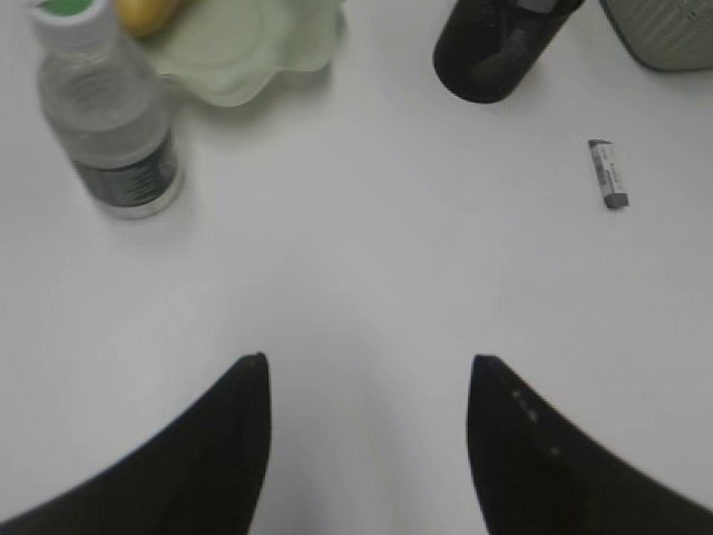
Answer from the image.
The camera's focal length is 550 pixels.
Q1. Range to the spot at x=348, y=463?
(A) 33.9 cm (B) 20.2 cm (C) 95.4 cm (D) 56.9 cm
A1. A

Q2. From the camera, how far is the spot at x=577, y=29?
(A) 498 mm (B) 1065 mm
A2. A

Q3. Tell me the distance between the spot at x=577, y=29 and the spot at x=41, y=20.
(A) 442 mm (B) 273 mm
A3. A

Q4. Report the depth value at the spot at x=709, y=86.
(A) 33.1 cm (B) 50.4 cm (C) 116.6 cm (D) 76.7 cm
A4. B

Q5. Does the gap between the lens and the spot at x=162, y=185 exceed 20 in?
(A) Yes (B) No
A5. B

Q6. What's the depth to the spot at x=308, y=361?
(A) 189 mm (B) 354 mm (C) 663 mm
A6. B

